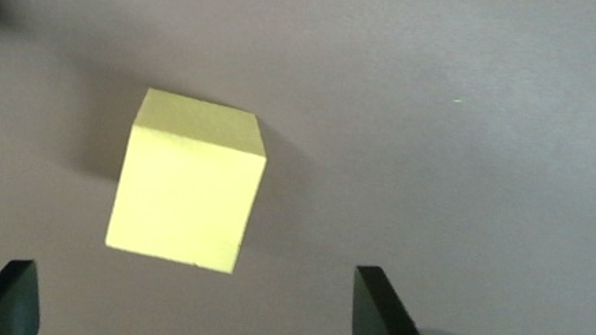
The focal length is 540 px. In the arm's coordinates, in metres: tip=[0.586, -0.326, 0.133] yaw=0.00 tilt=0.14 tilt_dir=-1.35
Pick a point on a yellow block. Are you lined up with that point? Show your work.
Yellow block: at (196, 154)
Spot straight below the gripper: (201, 192)
Gap right in the image ≈ -0.002 m
Gap up in the image ≈ 0.018 m
Image right, in the arm's axes = (cos(yaw), sin(yaw)) = (cos(0.00), sin(0.00)) = (1.000, 0.000)
Image up, in the arm's axes = (-sin(yaw), cos(yaw)) = (0.000, 1.000)
Move = gap right × image right + gap up × image up = -0.002 × (1.000, 0.000) + 0.018 × (0.000, 1.000) = (-0.002, 0.018) m
Goal = tip + move = (0.586, -0.326) + (-0.002, 0.018) = (0.584, -0.308) m
Length of the move = √((-0.002)² + 0.018²) = 0.018 m
Lined up (within 0.02 m)? 0.018 < 0.02, so yes
